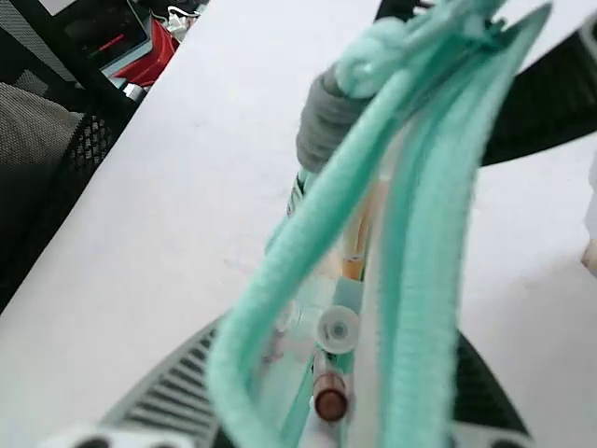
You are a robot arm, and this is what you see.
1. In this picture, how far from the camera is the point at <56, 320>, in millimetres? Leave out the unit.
445
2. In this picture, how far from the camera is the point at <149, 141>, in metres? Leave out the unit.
0.508
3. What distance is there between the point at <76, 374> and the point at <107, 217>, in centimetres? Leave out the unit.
17.1
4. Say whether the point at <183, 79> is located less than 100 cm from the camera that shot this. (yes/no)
Yes
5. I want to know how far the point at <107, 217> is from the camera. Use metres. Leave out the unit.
0.481
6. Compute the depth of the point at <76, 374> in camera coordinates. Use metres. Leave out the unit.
0.401
